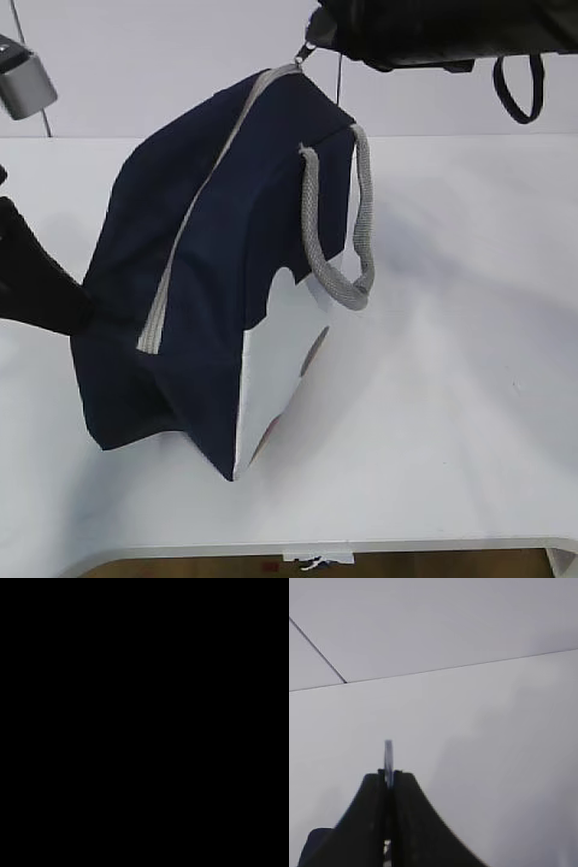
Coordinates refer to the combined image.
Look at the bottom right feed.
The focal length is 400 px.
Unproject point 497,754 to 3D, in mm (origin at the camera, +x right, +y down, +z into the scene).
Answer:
(67, 33, 433)

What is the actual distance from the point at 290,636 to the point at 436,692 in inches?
9.57

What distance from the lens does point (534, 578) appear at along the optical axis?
407 mm

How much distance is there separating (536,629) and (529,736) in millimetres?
124

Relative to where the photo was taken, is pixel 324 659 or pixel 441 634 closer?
pixel 441 634

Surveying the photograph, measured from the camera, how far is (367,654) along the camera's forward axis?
0.57 m

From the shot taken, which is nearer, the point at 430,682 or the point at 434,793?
the point at 434,793

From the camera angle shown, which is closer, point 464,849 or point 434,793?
point 464,849

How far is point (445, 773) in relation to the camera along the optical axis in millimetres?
445

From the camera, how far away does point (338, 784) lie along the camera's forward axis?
19.96 inches

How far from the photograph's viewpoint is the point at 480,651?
0.51 m

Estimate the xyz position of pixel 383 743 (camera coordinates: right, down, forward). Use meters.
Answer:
(-0.066, 0.028, 0.517)

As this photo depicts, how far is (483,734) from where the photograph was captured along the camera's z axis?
0.46 m

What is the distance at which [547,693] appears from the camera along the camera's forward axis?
1.492ft

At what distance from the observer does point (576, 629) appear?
1.475 feet

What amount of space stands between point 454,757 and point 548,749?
10.0 cm

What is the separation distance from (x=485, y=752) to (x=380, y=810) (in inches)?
13.98
